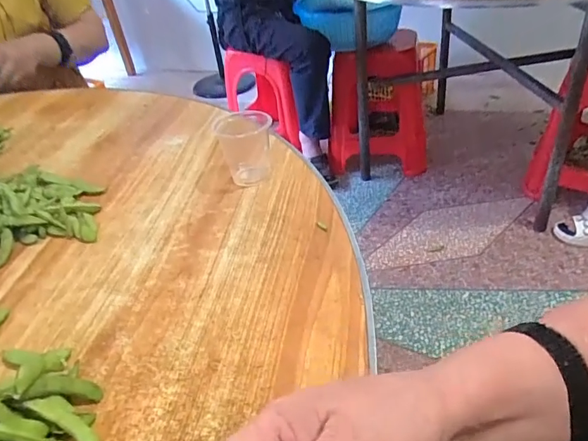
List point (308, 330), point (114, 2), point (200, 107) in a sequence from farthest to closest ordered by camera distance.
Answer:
1. point (114, 2)
2. point (200, 107)
3. point (308, 330)

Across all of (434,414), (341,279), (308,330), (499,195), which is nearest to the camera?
(434,414)

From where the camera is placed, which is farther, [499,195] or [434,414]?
[499,195]

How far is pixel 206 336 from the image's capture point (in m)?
0.359

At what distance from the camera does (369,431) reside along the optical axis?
191 mm

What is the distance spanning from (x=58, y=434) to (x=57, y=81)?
2.866ft

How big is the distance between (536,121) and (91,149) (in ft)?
6.025

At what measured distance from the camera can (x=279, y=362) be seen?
0.332 metres

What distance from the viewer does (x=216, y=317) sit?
0.374 meters

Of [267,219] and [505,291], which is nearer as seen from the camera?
[267,219]

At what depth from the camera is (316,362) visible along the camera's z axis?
330 millimetres

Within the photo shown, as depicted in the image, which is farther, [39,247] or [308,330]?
[39,247]

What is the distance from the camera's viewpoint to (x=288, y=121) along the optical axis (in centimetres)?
180.7

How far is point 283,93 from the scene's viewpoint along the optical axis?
170.0 centimetres

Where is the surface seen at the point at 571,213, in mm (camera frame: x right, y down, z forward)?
(869, -22, 1447)

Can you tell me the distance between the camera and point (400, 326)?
1.227 meters

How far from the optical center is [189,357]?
1.131 ft

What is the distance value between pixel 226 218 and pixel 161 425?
0.224 metres

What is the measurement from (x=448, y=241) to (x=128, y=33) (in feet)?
6.538

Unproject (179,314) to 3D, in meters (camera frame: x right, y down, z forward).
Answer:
(-0.093, 0.077, 0.381)

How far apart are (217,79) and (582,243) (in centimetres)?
185.7

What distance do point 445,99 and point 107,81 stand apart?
1820 millimetres

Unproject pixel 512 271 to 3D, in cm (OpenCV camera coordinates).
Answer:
(63.1, 14.6, 133.6)
